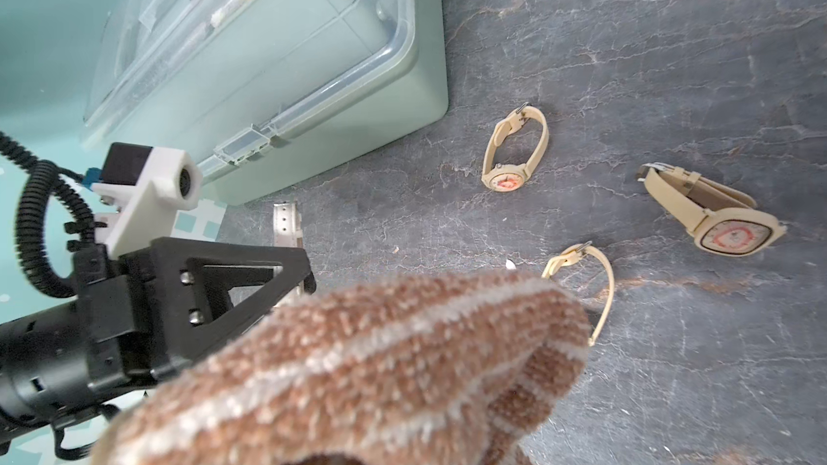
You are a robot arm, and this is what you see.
the beige watch seen at x=718, y=214 grasp width (cm) = 4
the beige watch seen at x=718, y=214 range from camera (cm) = 20
